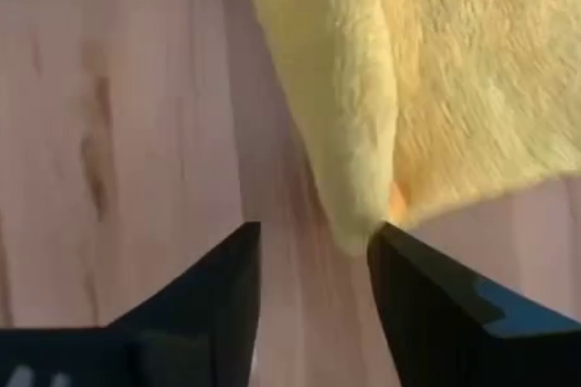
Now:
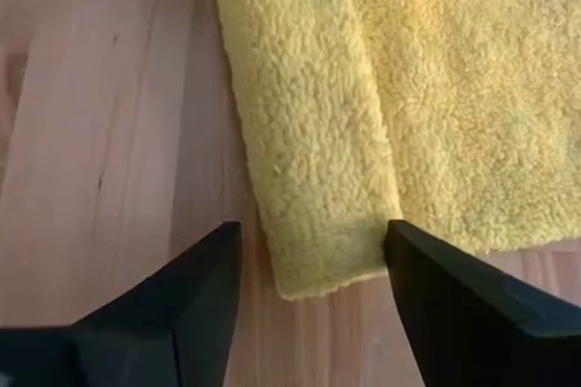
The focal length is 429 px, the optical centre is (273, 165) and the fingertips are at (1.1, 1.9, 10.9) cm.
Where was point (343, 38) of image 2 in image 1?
[356, 26]
